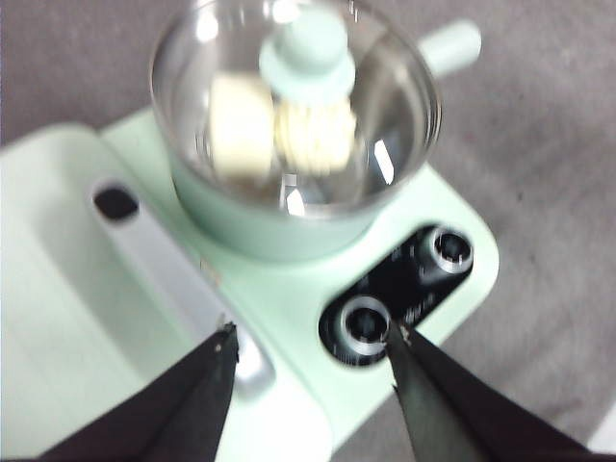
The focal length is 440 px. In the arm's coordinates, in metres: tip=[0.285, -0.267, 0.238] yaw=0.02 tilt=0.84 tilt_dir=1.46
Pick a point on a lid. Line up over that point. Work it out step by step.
Lid: pixel (260, 108)
Where the gripper would land: (283, 392)
Offset right in the picture ≈ -0.022 m
Offset up in the picture ≈ 0.148 m
Picture right, in the arm's axes = (cos(yaw), sin(yaw)) = (cos(0.02), sin(0.02)) = (1.000, 0.020)
Picture up, in the arm's axes = (-sin(yaw), cos(yaw)) = (-0.020, 1.000)
Move = offset right × picture right + offset up × picture up = -0.022 × (1.000, 0.020) + 0.148 × (-0.020, 1.000) = (-0.025, 0.148) m
Target = tip + move = (0.285, -0.267) + (-0.025, 0.148) = (0.260, -0.119) m
Distance to move = √((-0.025)² + 0.148²) = 0.150 m
Lined up to begin with (within 0.02 m)? 0.150 ≥ 0.02, so no
